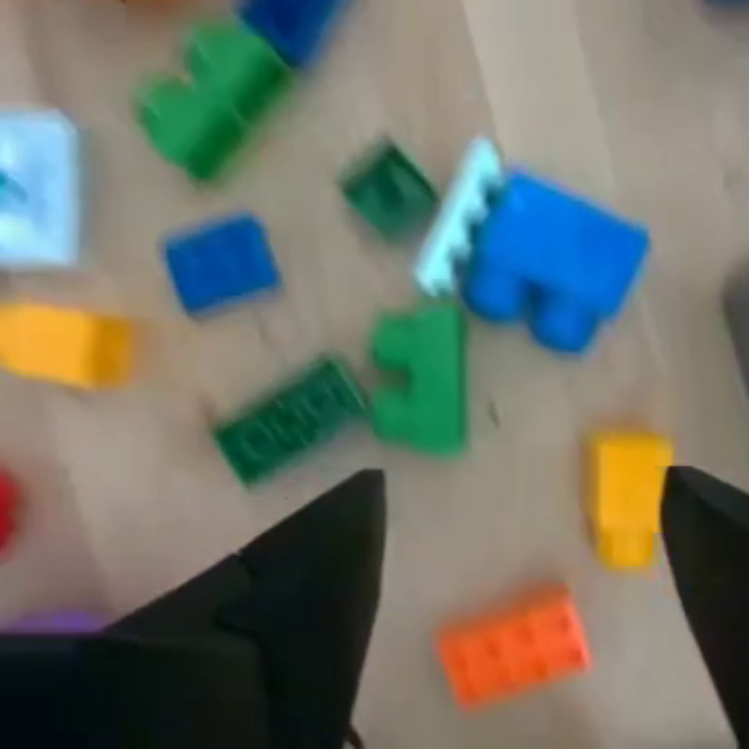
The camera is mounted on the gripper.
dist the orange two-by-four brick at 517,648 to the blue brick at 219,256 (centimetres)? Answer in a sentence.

The distance of the orange two-by-four brick at 517,648 from the blue brick at 219,256 is about 21 cm.

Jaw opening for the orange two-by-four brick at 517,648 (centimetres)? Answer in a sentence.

A gripper closing on the orange two-by-four brick at 517,648 needs an opening of about 3 cm.

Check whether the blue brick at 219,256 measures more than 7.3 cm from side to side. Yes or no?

no

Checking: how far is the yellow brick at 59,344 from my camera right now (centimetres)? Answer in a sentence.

The yellow brick at 59,344 has a depth from the camera of 28 cm.

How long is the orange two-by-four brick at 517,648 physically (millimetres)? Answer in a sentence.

Along its longest axis, the orange two-by-four brick at 517,648 measures 60 mm.

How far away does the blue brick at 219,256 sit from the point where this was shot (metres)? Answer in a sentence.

In camera coordinates, the blue brick at 219,256 has a depth of 0.29 m.

